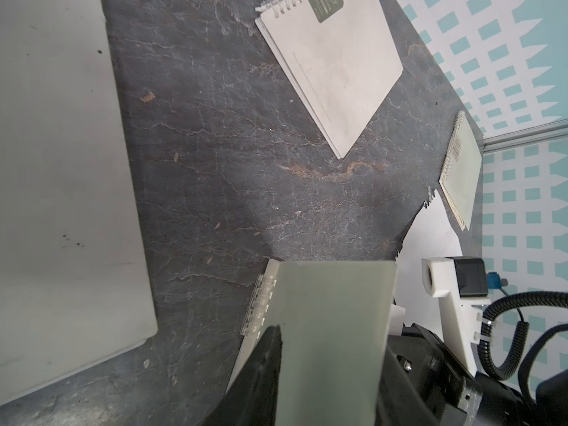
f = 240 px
> I want to add a text label beside the torn page located at (x=430, y=240) on its side away from the gripper. Should it go to the right or left of the torn page located at (x=430, y=240)?
right
> Is it untrue that the notebook located at (x=328, y=39) is not left of the torn page located at (x=430, y=240)?
yes
